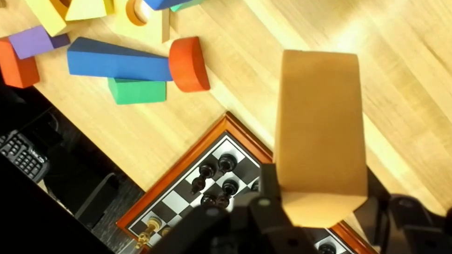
(1) For a person standing opposite the camera and facing it, which side of the blue wedge is the red half-round block at 188,64 on from their point of view, right or left?
Solution: left
(2) When a scanner sweeps this picture from top to bottom, does it reach the red half-round block at 188,64 later than the orange triangular block at 320,121?
Solution: no
(3) Subtracting the camera distance of the orange triangular block at 320,121 from that of the blue wedge, is the result positive or negative?
Solution: positive
(4) If you were aiming the camera, would you swing it right or left to put the blue wedge dead centre?
Solution: left
(5) If the photo is rotated 180 degrees, on which side of the orange triangular block at 320,121 does the green block at 139,91 appear, left or right?
Solution: right
(6) If someone wrongly assumed the orange triangular block at 320,121 and the blue wedge were equally far from the camera, would they overestimate or underestimate how big the orange triangular block at 320,121 is compared with the blue wedge?
Solution: overestimate
